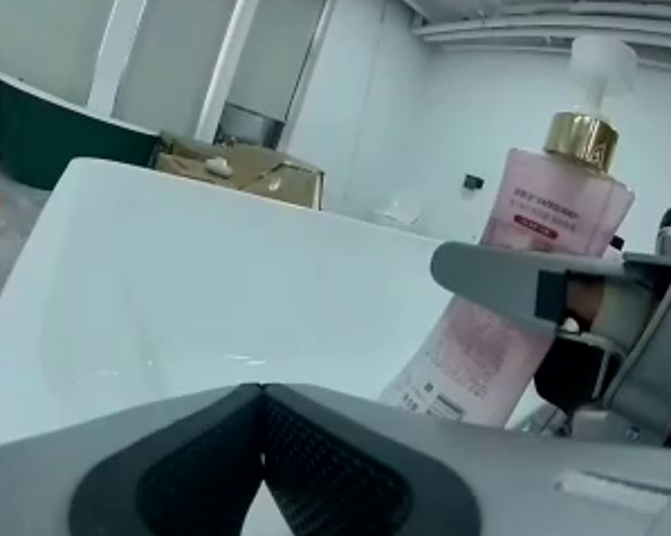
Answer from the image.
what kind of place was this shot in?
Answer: Indoor room with white walls and exposed ceiling pipes
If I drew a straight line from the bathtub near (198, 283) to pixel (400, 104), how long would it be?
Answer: about 396 cm
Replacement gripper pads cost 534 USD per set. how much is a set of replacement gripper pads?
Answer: A set costs 534 USD.
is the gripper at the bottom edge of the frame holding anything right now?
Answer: No, its jaws are closed with nothing visible between them.
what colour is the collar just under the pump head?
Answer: Shiny gold
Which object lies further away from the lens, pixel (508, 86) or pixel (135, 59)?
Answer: pixel (508, 86)
